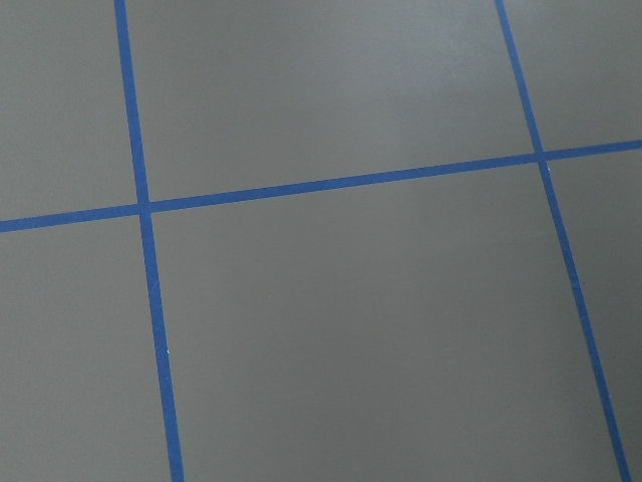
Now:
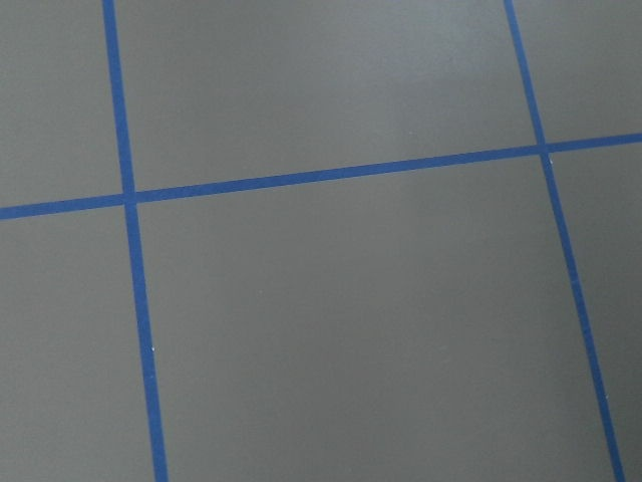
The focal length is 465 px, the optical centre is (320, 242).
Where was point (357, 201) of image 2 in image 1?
[362, 208]
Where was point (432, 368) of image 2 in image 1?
[438, 369]
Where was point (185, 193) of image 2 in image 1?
[197, 202]
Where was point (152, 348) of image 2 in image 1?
[168, 351]
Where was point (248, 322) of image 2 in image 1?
[259, 326]
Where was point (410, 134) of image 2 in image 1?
[412, 143]
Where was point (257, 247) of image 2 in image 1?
[266, 253]
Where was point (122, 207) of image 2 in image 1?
[137, 216]
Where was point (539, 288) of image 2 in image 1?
[540, 291]
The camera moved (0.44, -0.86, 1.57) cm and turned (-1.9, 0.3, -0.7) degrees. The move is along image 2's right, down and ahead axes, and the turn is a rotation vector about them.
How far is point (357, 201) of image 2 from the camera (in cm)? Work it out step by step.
Match in image 1: (362, 208)
Lens distortion: small
Without the rotation = (362, 208) rotated by (1.9, -0.3, 0.7) degrees = (360, 193)
Disparity in y = 193 − 201 = -8 px, too small to triangulate
Depth ≈ 43.6 cm
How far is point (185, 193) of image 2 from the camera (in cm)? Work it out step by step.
Match in image 1: (197, 202)
Lens distortion: small
Without the rotation = (197, 202) rotated by (1.9, -0.3, 0.7) degrees = (195, 185)
Disparity in x = 195 − 185 = 10 px
Pixels from centre = 195 − 320 = -125 px
Depth = (focal length × move right − pixels from centre × move ahead) ÷ disparity = (465 × 0.44 − (-125) × 1.57) ÷ 10 = (204.6 − (-196.25)) ÷ 10 = 400.85 ÷ 10 = 40.1 cm
